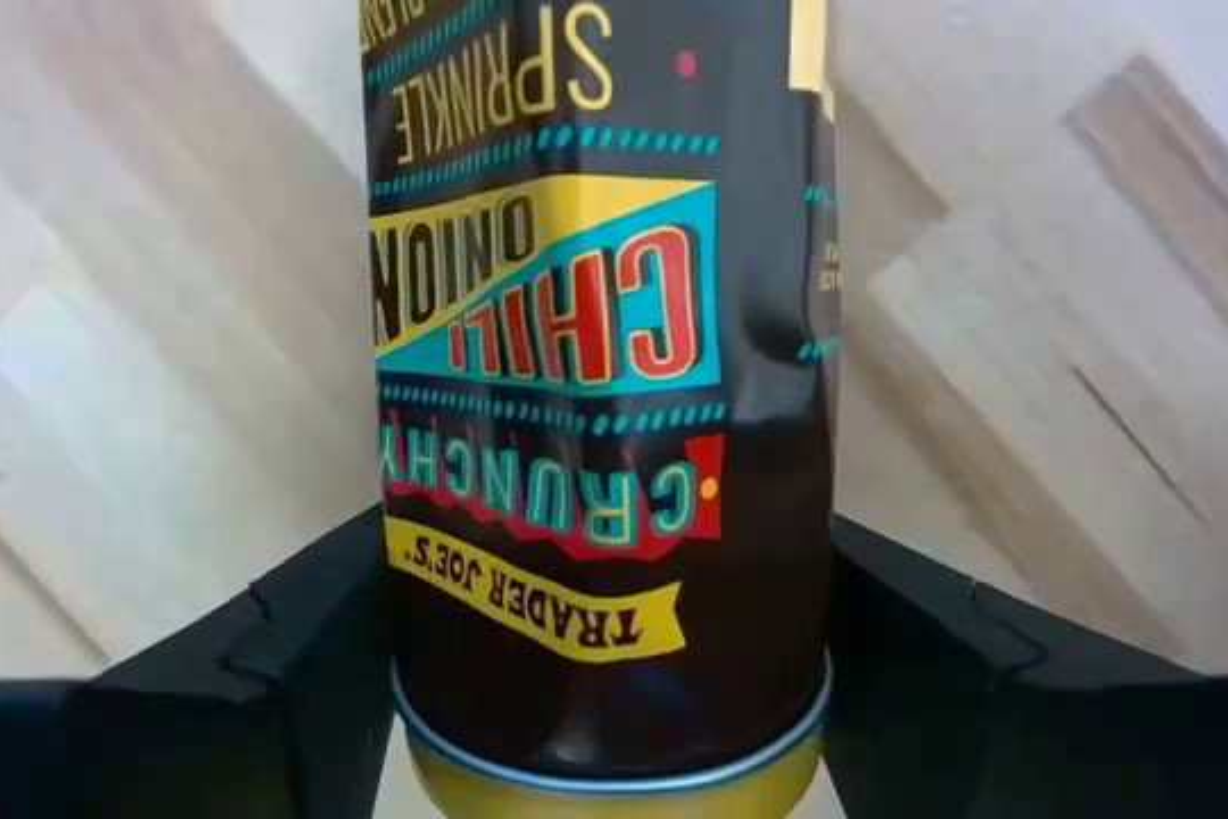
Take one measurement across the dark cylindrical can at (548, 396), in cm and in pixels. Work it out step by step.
True span ~ 4.6 cm
Edges: (381, 402), (833, 388)
Span in pixels = sqrt((833 - 381)**2 + (402 - 388)**2) = 452 px
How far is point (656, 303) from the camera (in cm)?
6.3
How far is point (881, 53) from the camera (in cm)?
9.7
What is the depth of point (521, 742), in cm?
7.0
